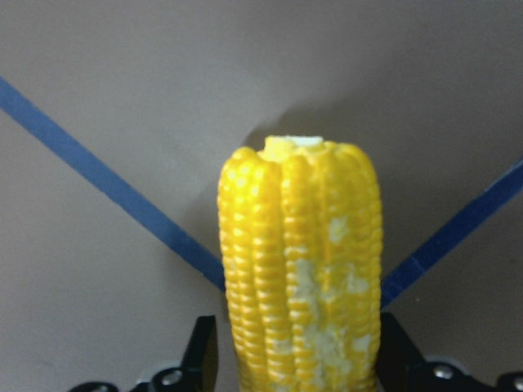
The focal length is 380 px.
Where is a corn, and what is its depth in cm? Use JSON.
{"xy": [300, 206], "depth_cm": 11.2}
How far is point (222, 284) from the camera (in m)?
0.183
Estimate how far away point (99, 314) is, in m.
0.195
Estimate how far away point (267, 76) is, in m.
0.159
